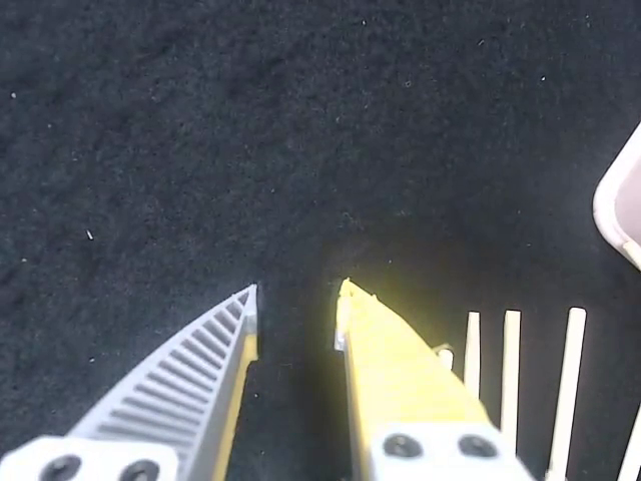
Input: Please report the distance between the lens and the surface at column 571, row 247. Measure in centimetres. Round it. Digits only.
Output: 19
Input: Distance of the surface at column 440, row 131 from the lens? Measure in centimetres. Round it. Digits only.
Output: 19
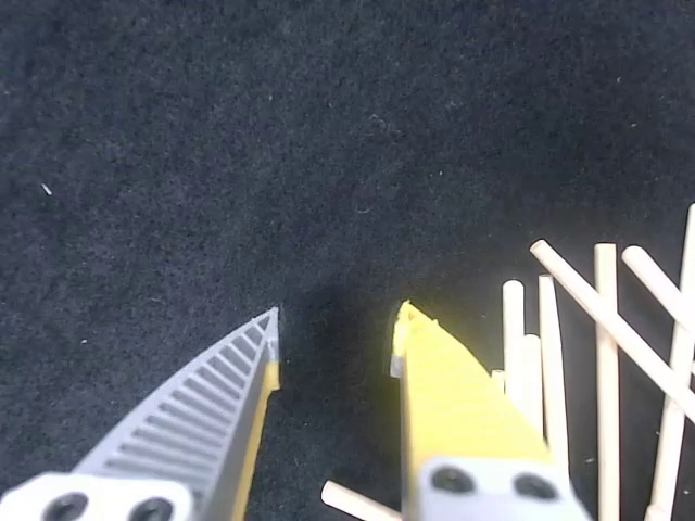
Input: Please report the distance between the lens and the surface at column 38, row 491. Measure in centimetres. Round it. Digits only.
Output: 7
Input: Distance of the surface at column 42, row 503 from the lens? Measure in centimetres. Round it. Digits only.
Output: 7
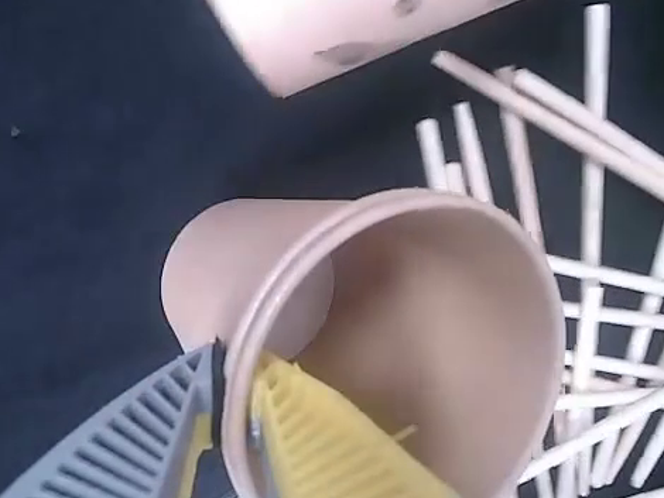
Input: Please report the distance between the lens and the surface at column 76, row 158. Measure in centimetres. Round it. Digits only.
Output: 21
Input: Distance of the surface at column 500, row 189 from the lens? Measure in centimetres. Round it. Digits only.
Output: 23
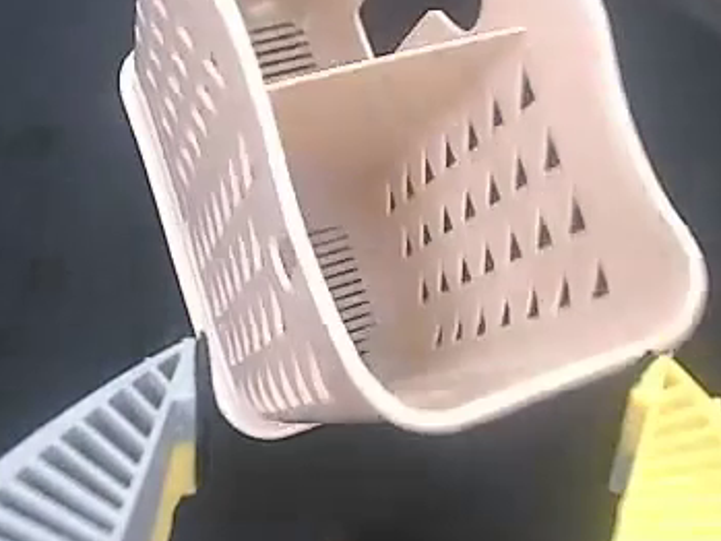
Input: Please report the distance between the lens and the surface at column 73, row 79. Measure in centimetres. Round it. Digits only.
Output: 32
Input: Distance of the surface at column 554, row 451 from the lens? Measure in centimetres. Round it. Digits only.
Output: 34
